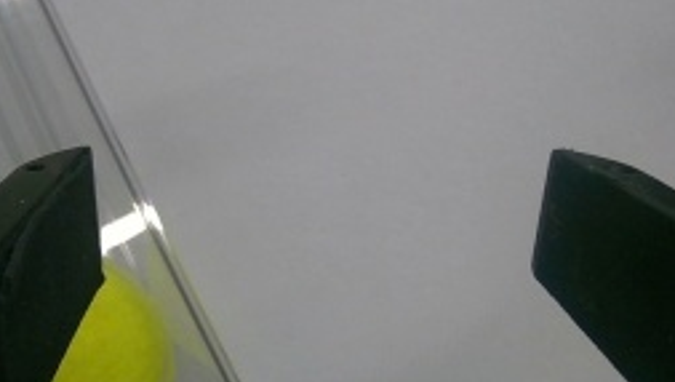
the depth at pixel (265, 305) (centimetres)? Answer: It's 21.9 cm away.
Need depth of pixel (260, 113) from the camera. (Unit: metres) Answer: The depth is 0.245 m.
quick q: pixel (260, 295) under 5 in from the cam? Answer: no
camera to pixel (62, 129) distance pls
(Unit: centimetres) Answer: Close to 21.0 cm.
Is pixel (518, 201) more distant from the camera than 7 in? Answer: yes
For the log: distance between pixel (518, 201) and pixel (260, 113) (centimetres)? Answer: About 12.8 cm, straight-line.
